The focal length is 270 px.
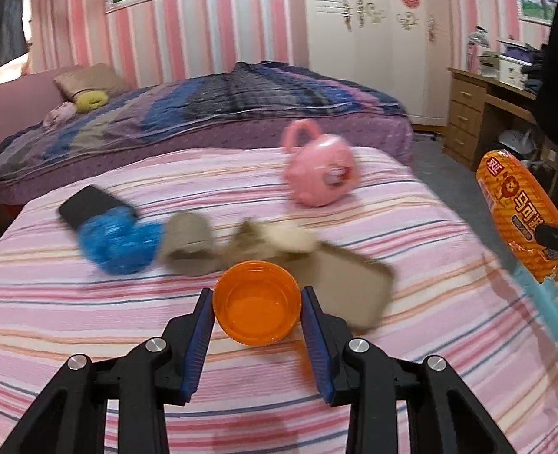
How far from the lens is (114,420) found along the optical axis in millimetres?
107

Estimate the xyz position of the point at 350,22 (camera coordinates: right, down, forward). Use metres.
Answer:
(0.643, -1.699, 1.717)

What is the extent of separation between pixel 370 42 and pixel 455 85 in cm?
81.4

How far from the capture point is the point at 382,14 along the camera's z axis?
167.8cm

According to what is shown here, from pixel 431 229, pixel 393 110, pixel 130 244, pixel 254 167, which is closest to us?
pixel 130 244

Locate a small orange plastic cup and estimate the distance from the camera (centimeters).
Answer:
[256, 301], 11.8 centimeters

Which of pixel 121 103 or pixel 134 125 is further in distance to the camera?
pixel 121 103

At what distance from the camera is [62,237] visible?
10.98 inches

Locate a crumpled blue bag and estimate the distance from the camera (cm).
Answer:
(117, 240), 22.3 cm

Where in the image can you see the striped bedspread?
(83, 327)

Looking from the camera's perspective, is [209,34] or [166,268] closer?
[166,268]

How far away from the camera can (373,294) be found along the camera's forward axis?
0.21m

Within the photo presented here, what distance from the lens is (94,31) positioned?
5.674ft

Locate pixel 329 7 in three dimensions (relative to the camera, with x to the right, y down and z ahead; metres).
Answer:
(0.463, -1.787, 1.625)

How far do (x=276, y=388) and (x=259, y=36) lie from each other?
9.438ft

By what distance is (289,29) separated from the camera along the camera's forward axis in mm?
2198

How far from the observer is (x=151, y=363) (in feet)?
0.21

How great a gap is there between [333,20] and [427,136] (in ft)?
4.57

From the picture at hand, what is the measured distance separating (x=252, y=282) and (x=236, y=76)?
180.9cm

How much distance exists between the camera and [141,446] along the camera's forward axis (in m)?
0.04
